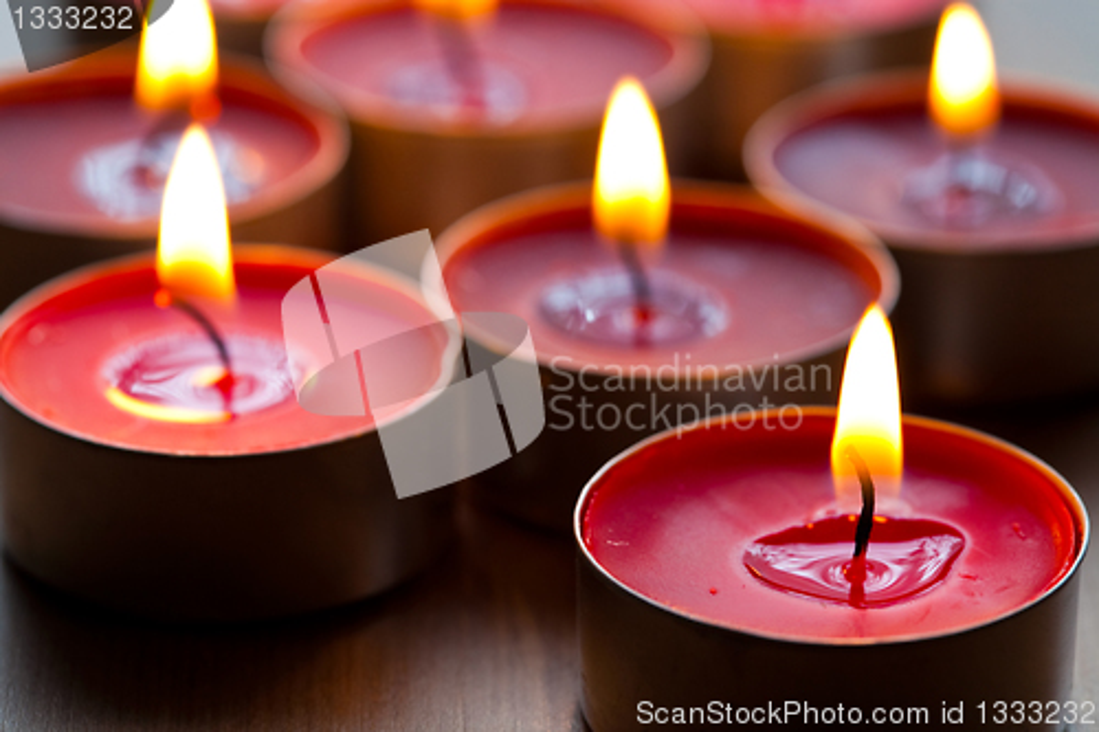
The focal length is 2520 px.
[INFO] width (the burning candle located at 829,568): 38 mm
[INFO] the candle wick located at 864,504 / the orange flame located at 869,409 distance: 8 mm
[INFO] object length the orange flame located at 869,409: 15 mm
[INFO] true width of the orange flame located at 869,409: 5 mm
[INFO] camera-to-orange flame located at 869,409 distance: 195 mm
